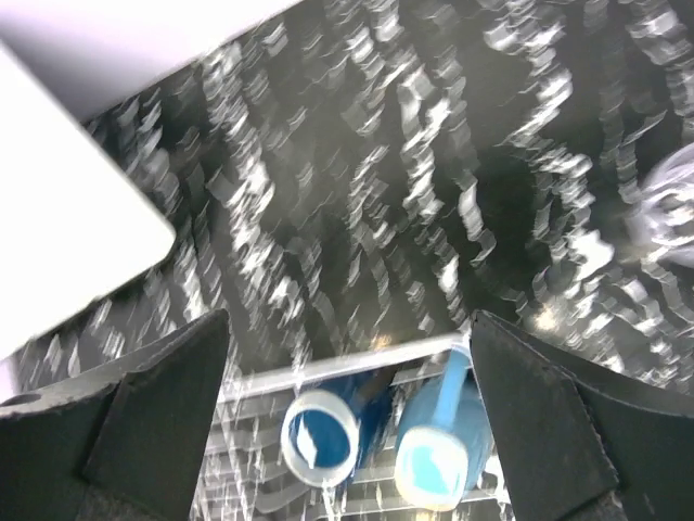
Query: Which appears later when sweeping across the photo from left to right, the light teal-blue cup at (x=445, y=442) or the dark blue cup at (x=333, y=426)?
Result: The light teal-blue cup.
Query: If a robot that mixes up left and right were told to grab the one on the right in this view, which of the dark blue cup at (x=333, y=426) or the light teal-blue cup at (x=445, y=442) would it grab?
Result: The dark blue cup.
